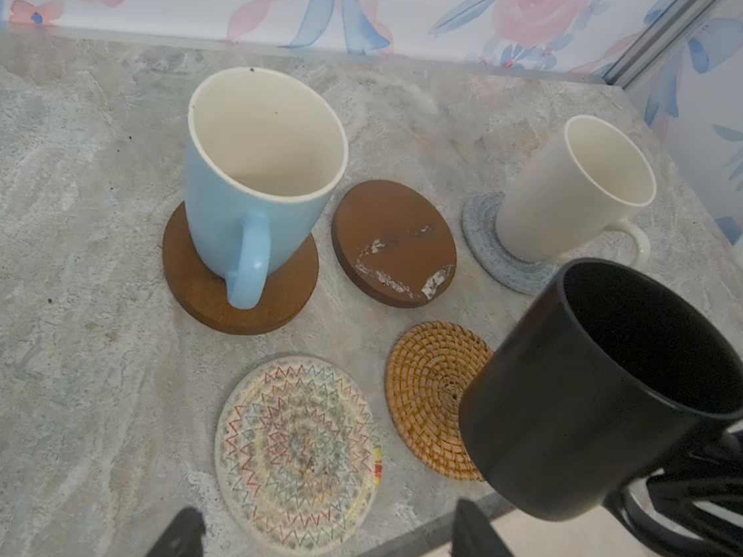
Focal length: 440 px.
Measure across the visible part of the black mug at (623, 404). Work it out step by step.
True size ≈ 10.3 cm
Opposite edges: (591, 507), (661, 284)
Size in the image = sqrt((661 - 591)^2 + (507 - 284)^2) = 234 px
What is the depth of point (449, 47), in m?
0.547
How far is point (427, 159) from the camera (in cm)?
43.6
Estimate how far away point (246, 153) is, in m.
0.271
